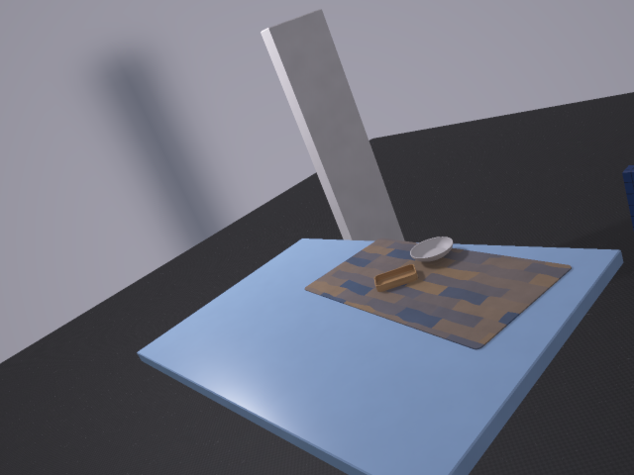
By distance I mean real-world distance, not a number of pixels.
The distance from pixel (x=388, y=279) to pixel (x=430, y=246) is 0.13m.
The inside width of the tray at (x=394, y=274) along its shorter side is 0.05m.
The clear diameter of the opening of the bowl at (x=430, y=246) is 0.09m.
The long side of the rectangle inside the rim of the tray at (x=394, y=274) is 0.08m.
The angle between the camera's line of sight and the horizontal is 19°.
